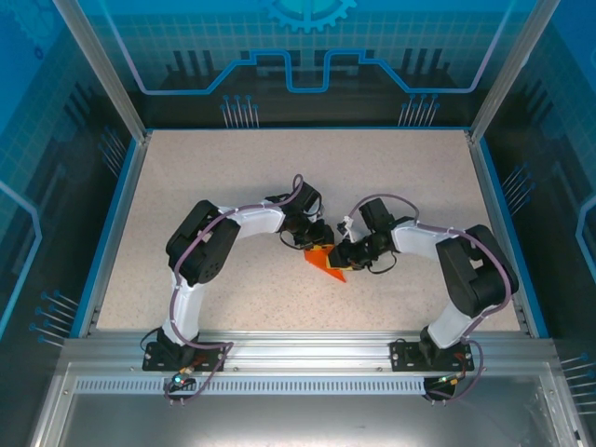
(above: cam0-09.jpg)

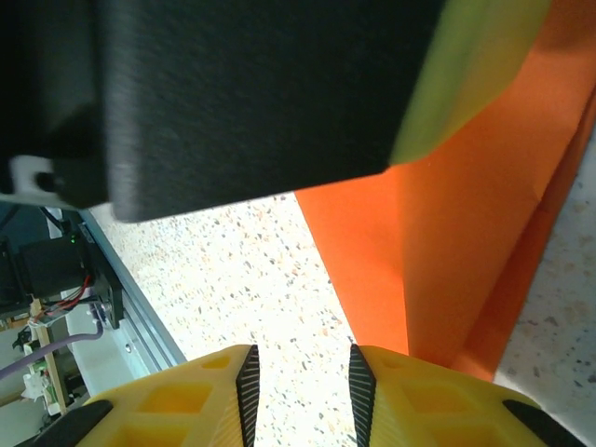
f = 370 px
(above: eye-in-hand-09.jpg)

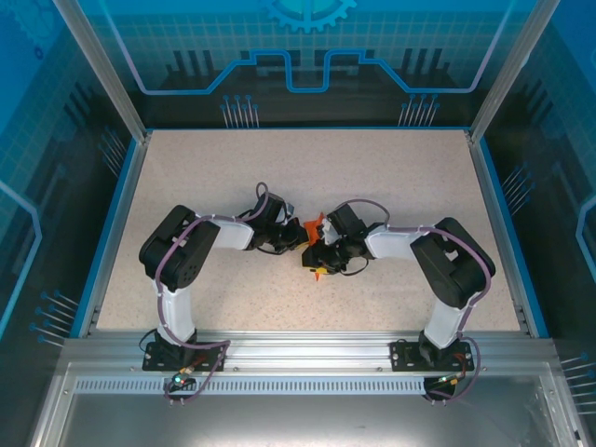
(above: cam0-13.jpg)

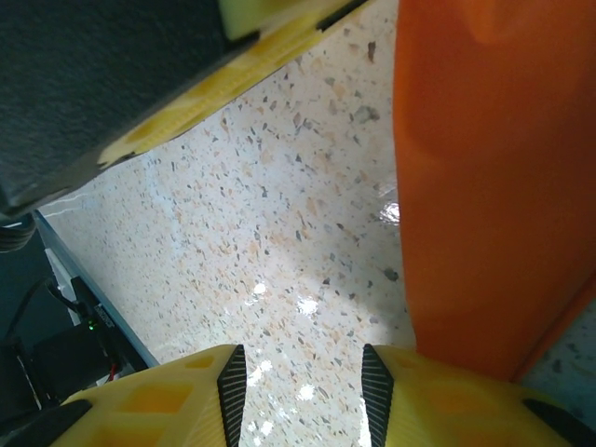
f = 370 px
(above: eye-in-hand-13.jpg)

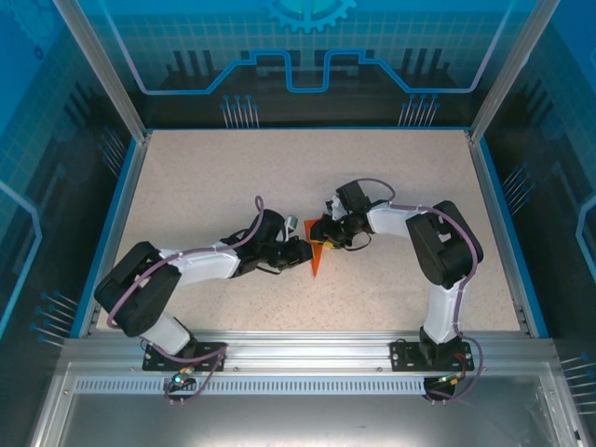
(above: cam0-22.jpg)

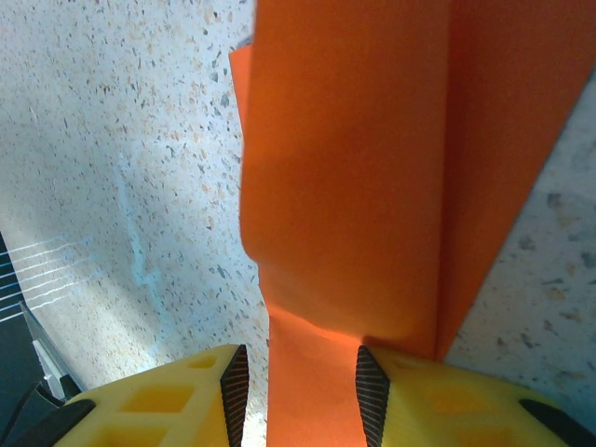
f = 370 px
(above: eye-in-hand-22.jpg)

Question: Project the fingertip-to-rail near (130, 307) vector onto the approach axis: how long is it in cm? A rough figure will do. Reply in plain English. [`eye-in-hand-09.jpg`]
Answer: Measured along the approach axis, the fingertips are short of the rail near (130, 307) by 22 cm.

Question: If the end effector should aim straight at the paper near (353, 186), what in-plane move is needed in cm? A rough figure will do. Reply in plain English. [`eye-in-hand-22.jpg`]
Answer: Getting the TCP in line with the paper near (353, 186) takes 1 cm to the right and 5 cm up.

